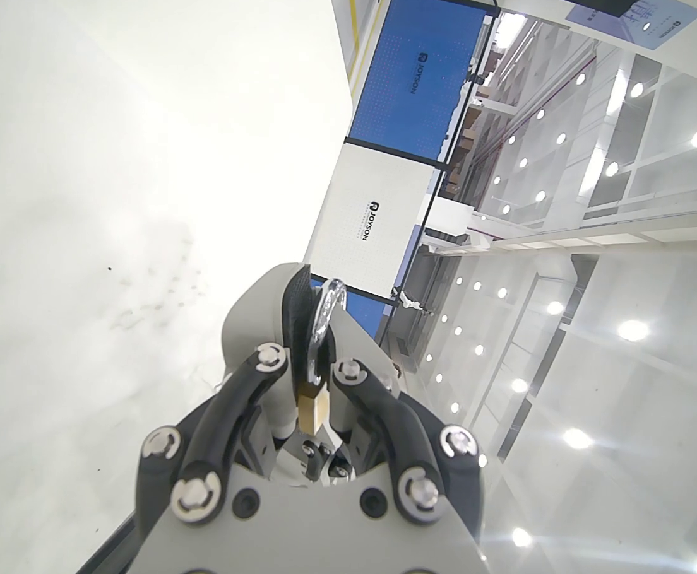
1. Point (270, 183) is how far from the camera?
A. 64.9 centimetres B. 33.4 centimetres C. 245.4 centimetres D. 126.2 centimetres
B.
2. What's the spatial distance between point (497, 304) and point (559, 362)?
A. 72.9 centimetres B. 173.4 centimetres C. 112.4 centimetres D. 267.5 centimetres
B.
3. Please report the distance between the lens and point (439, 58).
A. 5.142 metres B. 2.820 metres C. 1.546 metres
B.
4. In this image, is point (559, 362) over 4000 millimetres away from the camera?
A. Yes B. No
A.
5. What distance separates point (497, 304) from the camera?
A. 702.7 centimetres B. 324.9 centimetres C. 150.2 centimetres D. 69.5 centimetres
A.
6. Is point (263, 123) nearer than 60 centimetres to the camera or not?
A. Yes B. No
A.
